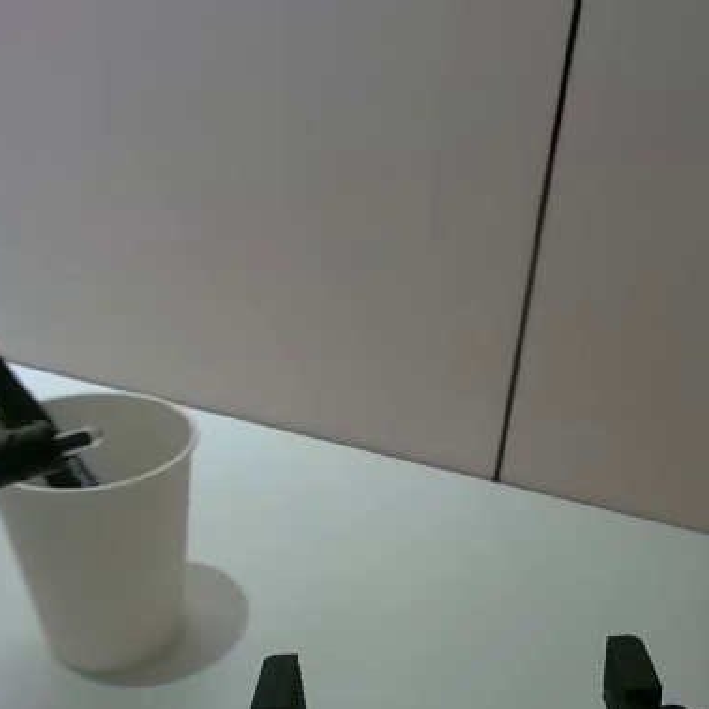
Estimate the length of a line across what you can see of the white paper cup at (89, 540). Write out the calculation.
True size ~ 12.9 cm
Endpoints: (81, 670), (100, 395)
Size in the image = sqrt((100 - 81)**2 + (670 - 395)**2) = 276 px
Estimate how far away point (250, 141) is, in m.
0.471
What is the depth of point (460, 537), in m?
0.480
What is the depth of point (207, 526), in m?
0.463
